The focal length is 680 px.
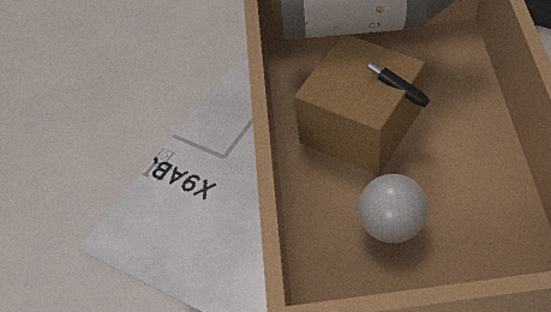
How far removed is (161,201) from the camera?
0.500 meters

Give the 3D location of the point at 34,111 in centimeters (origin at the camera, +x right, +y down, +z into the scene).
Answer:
(-19.5, -3.6, 57.3)

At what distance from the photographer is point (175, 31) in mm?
615

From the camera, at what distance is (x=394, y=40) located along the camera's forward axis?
1.878 feet

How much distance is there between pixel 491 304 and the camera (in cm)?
35.2

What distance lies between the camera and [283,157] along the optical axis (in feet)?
1.668

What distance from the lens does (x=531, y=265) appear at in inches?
16.92

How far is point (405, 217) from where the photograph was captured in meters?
0.421

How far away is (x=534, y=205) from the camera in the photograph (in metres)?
0.457

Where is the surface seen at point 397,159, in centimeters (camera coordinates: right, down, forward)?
(9.1, 0.2, 49.6)

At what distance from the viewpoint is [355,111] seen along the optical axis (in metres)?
0.459
